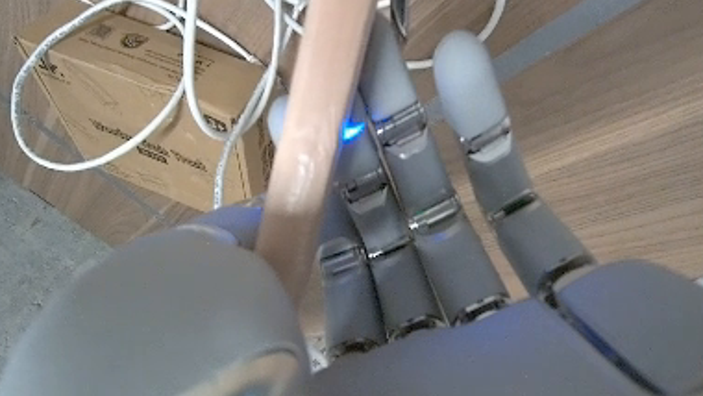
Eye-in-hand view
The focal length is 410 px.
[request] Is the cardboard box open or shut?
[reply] It is shut.
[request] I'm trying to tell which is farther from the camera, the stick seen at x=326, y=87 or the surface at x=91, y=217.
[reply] surface at x=91, y=217
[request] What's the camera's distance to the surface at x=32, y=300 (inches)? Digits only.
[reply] 27.5
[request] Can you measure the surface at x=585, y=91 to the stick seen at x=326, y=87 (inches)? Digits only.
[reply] 10.7
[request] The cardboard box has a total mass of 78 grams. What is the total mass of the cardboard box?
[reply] 78 grams
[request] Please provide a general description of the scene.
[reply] A grey robotic hand with jointed fingers is positioned over a wood-grain surface, with a long, light brown, rod-like object between its thumb and fingers. A cardboard box with printed text and a loosely looped cable lie in the background. A small blue light is visible near the fingers.
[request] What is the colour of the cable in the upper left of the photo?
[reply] The cable is white.
